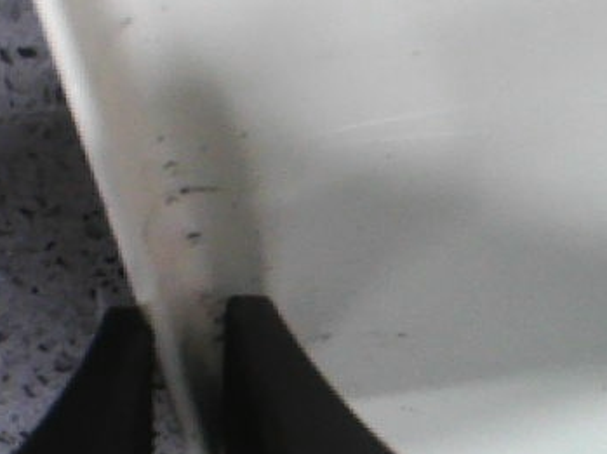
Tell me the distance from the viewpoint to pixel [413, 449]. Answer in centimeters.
14.2 centimeters
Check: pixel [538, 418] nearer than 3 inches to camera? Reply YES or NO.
NO
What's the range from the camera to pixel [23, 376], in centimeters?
13.2 centimeters
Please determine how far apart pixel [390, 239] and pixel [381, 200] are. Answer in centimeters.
0.6 centimeters
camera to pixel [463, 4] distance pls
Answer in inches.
4.8 inches
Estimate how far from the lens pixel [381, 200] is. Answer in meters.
0.129 meters
